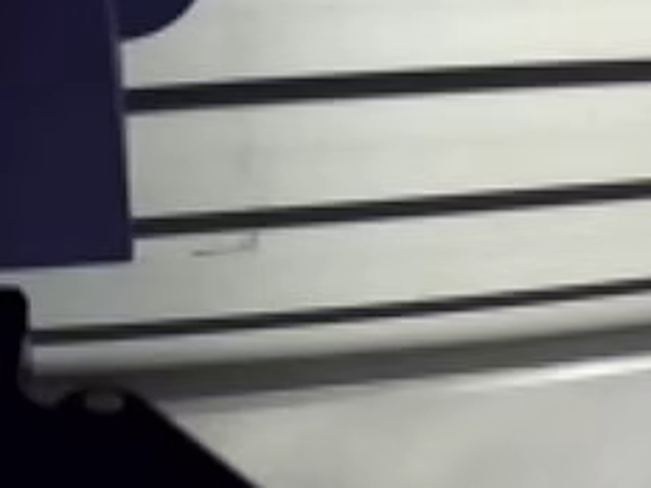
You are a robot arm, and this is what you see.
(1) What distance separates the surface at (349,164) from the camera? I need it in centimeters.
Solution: 31.8 centimeters.
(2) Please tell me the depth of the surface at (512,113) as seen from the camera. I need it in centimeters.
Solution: 31.4 centimeters.
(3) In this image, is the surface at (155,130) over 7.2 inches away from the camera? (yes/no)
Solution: Yes.
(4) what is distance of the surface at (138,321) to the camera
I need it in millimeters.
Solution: 363 millimeters.
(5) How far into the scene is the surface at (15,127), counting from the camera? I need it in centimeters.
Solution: 19.8 centimeters.
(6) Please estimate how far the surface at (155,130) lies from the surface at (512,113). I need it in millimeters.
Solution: 104 millimeters.
